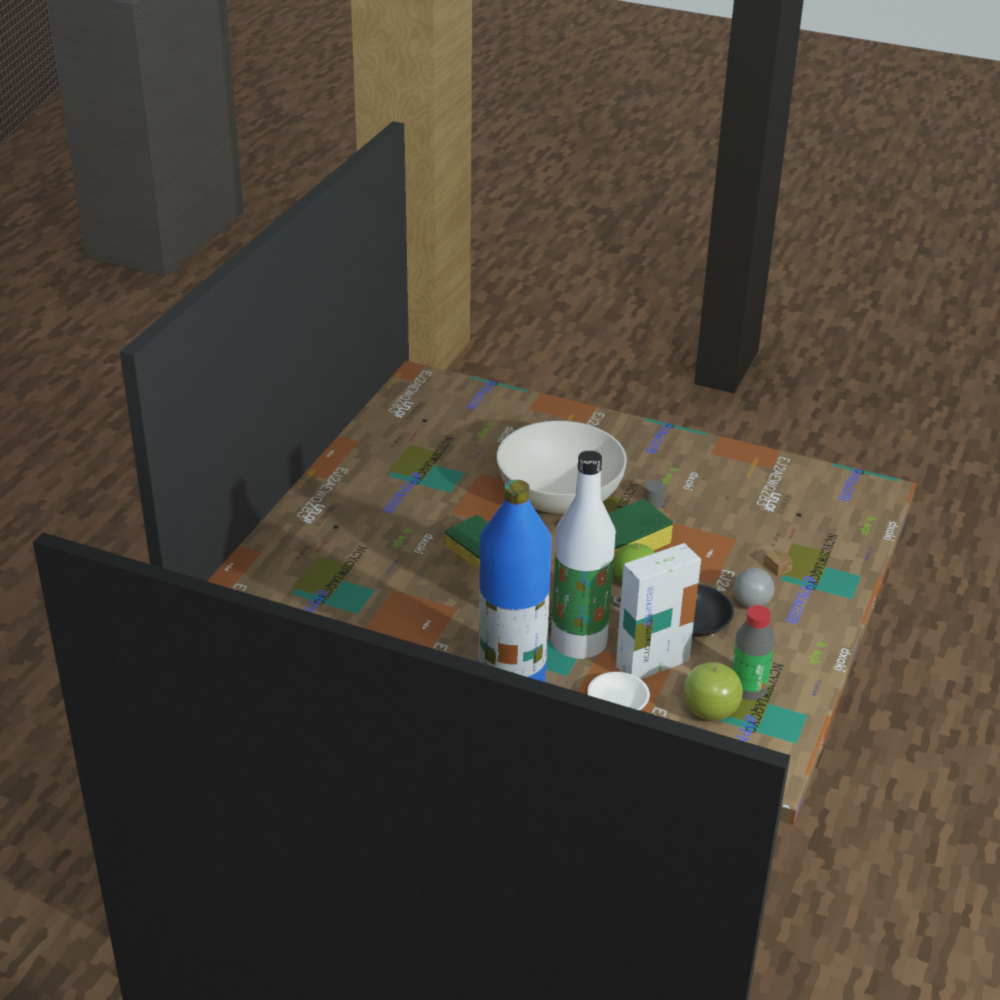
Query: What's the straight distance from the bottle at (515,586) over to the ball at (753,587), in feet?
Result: 1.3
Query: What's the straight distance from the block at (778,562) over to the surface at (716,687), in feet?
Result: 1.1
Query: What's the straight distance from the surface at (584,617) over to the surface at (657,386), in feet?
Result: 7.2
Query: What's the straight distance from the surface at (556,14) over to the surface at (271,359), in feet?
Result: 14.9
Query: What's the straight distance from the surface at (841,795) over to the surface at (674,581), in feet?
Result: 4.0
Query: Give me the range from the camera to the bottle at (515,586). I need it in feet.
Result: 6.5
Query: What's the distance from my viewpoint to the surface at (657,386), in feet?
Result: 14.0
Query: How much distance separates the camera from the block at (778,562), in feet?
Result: 7.6
